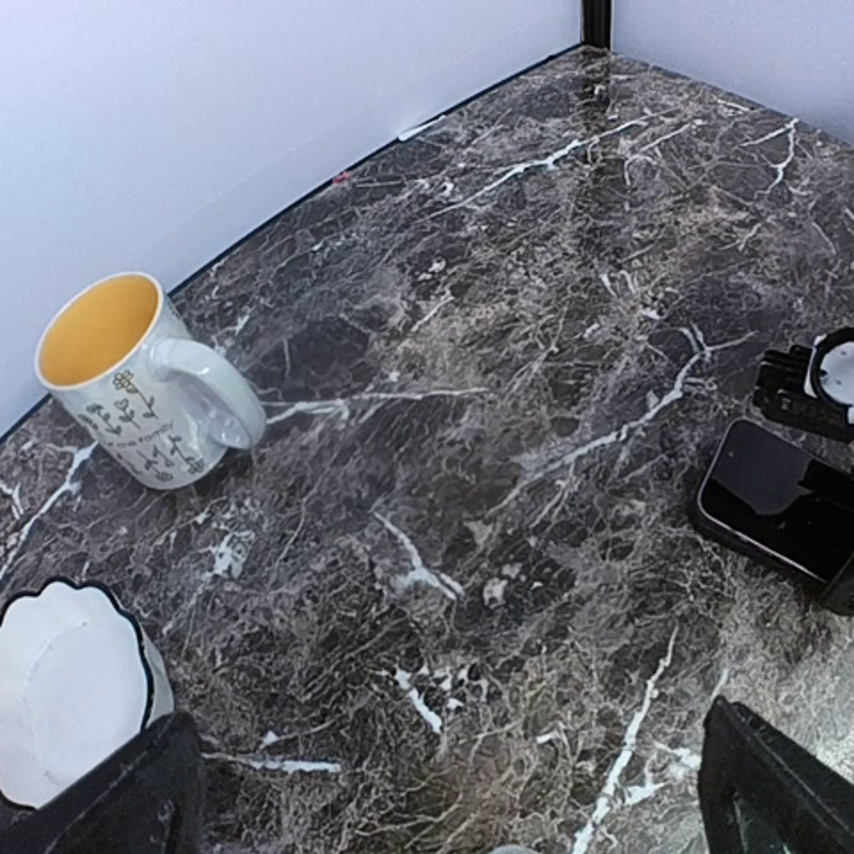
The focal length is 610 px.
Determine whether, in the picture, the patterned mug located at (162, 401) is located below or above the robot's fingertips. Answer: Above
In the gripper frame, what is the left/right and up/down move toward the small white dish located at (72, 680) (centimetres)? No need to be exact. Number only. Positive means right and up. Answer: (-22, -17)
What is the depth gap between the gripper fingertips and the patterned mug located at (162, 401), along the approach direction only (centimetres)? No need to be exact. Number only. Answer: 23
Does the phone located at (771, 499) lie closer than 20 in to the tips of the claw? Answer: Yes
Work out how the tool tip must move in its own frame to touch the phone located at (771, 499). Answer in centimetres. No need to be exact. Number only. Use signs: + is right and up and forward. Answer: (18, -7, 20)
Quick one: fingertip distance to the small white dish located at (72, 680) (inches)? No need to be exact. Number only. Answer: 13
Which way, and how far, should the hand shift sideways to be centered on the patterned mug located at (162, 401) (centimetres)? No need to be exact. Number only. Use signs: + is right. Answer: -15
